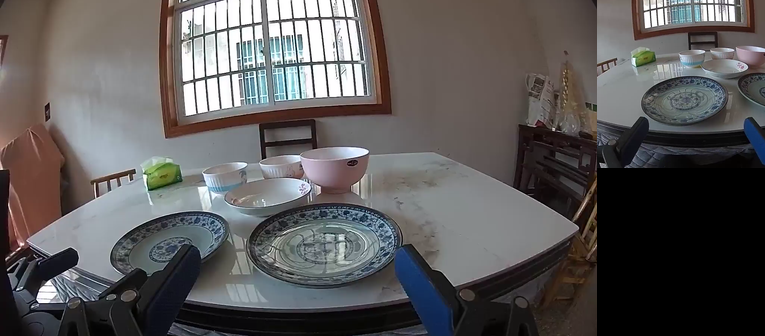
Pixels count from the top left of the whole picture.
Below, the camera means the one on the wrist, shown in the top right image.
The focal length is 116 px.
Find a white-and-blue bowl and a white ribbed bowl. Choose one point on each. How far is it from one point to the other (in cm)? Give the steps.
White-and-blue bowl: at (692, 58), depth: about 45.1 cm
White ribbed bowl: at (722, 53), depth: about 47.4 cm
Gap in the image plane: about 13.0 cm
Depth gap = 47.4 - 45.1 = 2.3 cm
Straight-line distance = sqrt(gap in the image plane^2 + depth gap^2) = sqrt(13.0^2 + 2.3^2) = 13.2 cm
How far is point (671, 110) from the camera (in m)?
0.234
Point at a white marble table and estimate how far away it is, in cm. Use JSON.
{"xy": [613, 88], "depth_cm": 36.3}
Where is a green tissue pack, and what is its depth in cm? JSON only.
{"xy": [643, 57], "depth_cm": 60.0}
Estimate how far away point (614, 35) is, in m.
1.227
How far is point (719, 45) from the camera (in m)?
1.346
